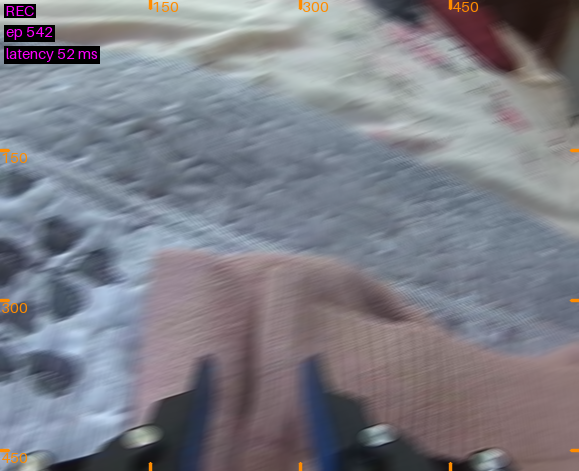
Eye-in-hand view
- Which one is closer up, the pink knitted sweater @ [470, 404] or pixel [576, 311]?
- the pink knitted sweater @ [470, 404]
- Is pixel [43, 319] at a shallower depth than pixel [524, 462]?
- yes
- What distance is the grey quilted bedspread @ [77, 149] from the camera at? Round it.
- about 19 centimetres
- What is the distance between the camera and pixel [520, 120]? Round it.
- about 67 centimetres
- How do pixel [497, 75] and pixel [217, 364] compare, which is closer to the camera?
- pixel [217, 364]
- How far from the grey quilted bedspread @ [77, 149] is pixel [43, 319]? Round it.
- about 10 centimetres
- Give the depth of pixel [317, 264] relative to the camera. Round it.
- about 21 centimetres
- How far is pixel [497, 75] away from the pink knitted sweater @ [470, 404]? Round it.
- about 94 centimetres
